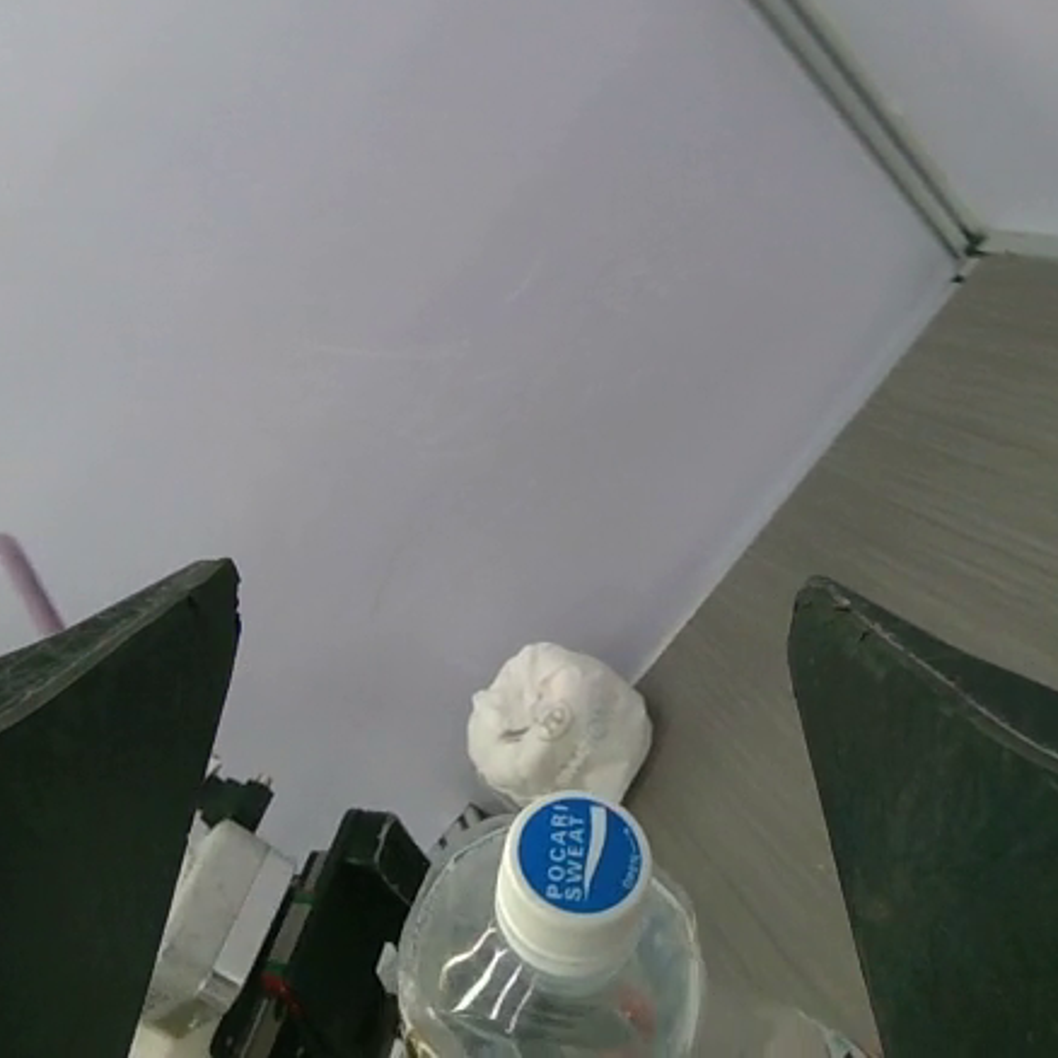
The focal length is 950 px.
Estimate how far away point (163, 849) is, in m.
0.120
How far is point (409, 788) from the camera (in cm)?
90.7
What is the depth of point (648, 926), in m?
0.196
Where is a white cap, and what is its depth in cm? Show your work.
Position in the image: (573, 887)
Endpoints: (555, 974), (591, 796)
Apparent size = √((591 - 555)² + (974 - 796)²) = 182 px
Physical size ≈ 3.5 cm
Distance from the camera = focal length × physical size / apparent size = 950 × 3.5 / 182 = 18.3 cm
